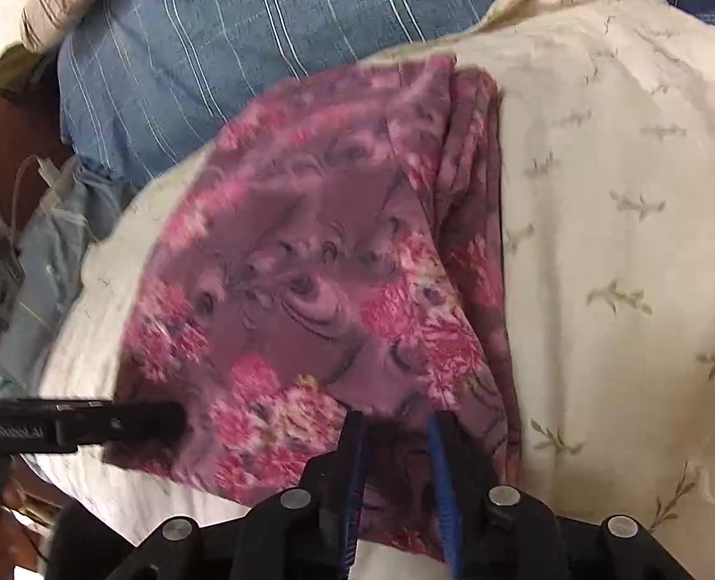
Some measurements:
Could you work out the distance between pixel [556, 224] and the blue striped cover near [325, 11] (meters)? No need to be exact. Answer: 0.43
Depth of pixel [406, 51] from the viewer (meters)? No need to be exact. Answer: 0.38
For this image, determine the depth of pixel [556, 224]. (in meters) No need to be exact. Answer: 0.15
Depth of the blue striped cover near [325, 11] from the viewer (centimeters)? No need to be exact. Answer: 40
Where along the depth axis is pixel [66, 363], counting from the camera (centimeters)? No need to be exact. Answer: 40
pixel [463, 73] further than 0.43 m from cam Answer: no
